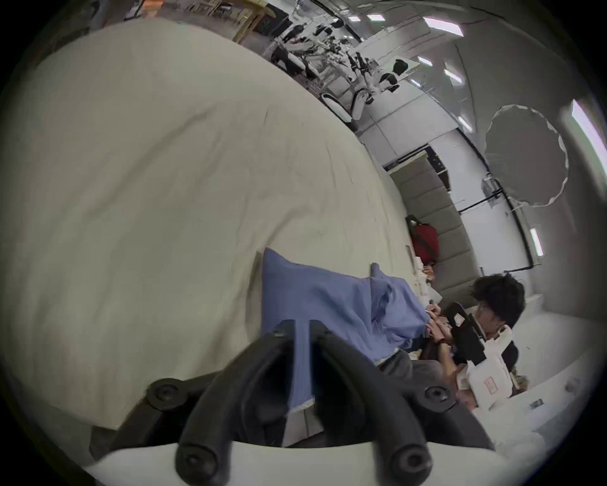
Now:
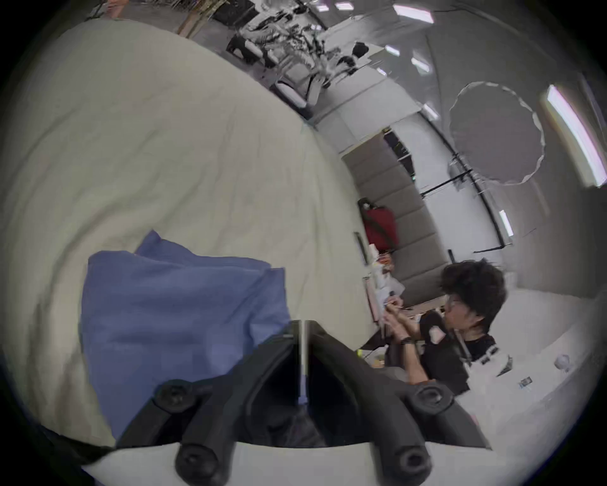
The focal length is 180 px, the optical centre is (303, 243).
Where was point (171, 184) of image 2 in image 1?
[318, 200]
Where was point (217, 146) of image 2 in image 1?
[329, 170]
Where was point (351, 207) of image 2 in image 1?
[402, 222]
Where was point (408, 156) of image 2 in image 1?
[444, 171]
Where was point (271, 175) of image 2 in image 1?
[359, 196]
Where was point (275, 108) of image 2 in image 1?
[342, 130]
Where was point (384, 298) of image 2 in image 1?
[426, 305]
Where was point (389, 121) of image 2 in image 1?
[429, 137]
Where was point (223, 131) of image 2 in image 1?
[327, 156]
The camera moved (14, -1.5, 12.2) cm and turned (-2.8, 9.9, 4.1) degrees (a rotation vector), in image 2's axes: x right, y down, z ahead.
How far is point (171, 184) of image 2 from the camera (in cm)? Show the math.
Match in image 1: (318, 200)
Lens distortion: too large to triangulate
Estimated depth ≈ 18.8 cm
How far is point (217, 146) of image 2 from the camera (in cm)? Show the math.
Match in image 1: (329, 170)
Lens distortion: too large to triangulate
Estimated depth ≈ 28.3 cm
